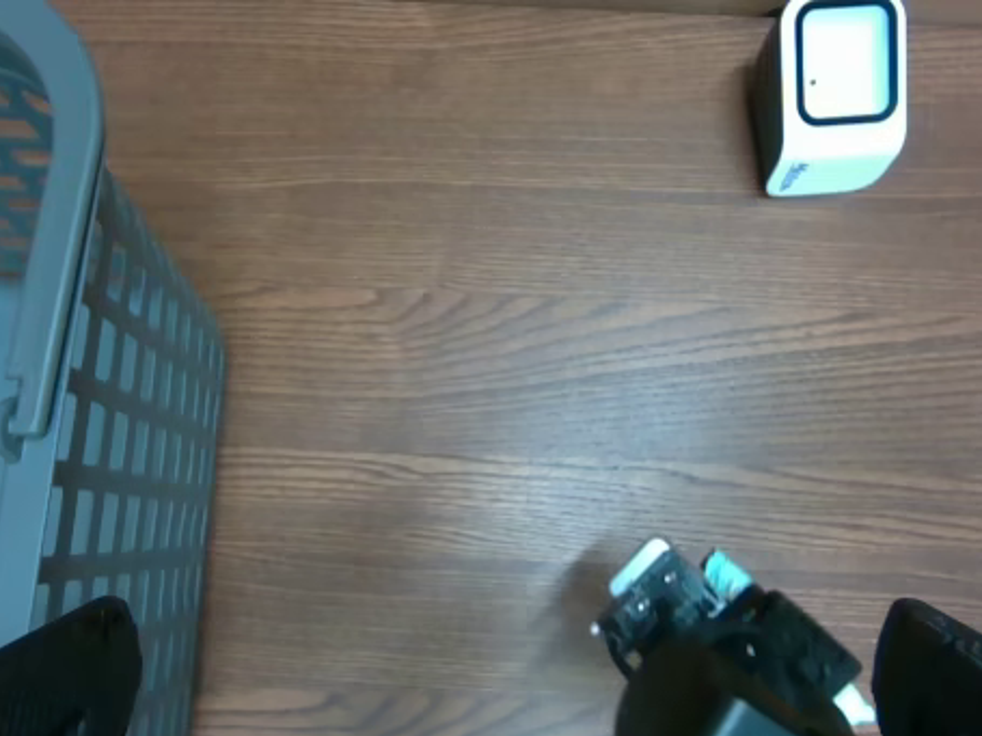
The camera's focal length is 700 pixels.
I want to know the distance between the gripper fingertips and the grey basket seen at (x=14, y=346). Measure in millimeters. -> 205 mm
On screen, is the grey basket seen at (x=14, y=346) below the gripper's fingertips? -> no
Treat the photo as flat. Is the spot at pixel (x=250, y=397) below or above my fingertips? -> above
